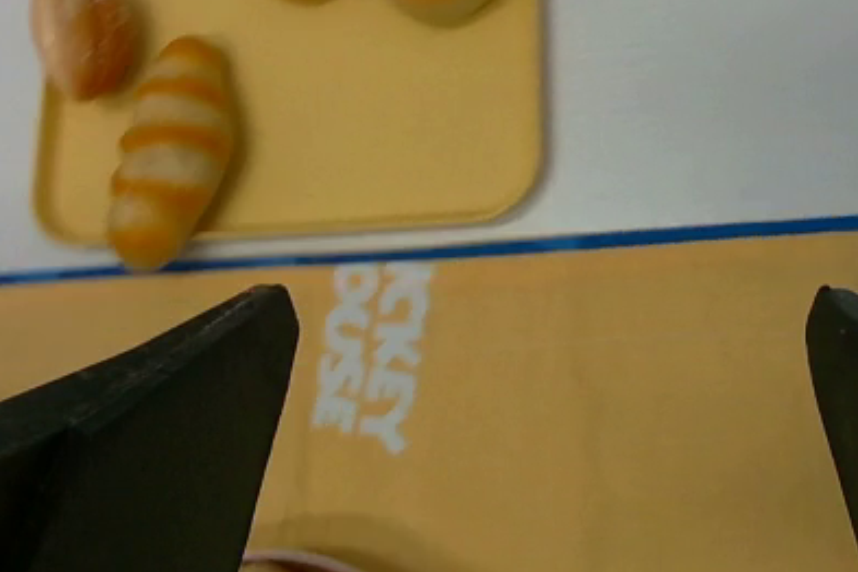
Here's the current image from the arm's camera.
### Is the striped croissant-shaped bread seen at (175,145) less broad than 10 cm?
yes

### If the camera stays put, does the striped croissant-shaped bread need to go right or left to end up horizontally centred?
right

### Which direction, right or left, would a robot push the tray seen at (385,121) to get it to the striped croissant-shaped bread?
left

